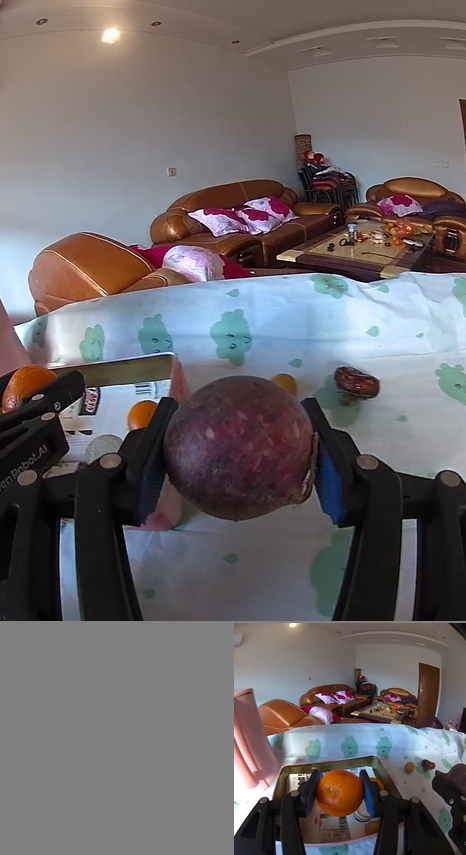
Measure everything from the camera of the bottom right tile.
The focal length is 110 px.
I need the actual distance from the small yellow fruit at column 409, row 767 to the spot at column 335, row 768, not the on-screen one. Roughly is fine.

~18cm.

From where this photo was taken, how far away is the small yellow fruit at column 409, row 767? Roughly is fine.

~23cm.

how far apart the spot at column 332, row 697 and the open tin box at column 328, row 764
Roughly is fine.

~235cm.

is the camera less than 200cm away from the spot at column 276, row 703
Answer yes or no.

Yes.

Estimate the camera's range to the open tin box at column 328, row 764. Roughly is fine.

~21cm.

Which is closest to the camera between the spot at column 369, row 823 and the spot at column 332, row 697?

The spot at column 369, row 823.

